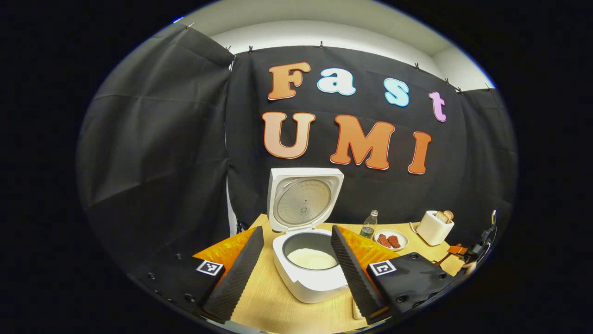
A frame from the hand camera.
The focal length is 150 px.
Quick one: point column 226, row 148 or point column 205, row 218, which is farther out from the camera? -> point column 226, row 148
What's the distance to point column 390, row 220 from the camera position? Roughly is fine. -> 80 centimetres
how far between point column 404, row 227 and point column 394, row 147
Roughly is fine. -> 57 centimetres
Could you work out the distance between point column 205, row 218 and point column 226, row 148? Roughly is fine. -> 54 centimetres
